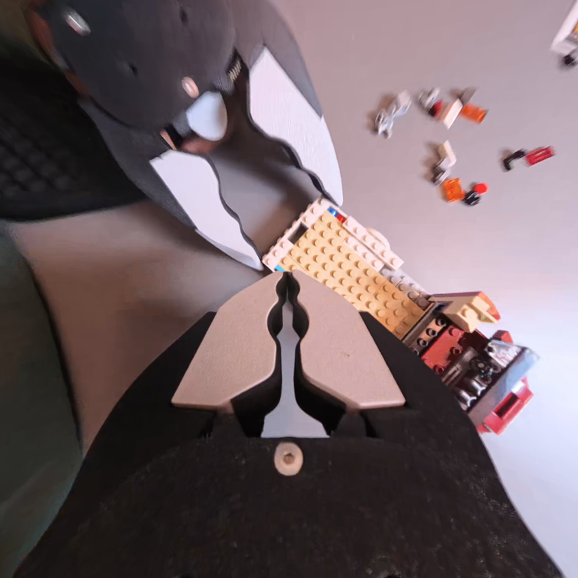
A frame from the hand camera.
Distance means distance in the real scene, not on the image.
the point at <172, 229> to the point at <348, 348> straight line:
181 millimeters
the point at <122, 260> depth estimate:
202 millimeters
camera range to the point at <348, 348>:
80 millimeters
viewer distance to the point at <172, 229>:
200 millimeters
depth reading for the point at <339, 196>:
168 millimeters
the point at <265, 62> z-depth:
118 millimeters
